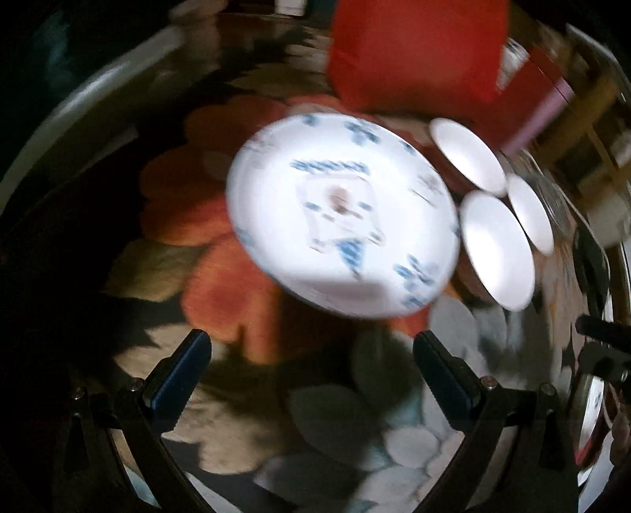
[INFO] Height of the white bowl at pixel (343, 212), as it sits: 3.8 cm
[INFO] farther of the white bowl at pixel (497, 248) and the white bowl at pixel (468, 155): the white bowl at pixel (468, 155)
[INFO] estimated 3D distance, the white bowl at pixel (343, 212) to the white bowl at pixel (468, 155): 19.9 cm
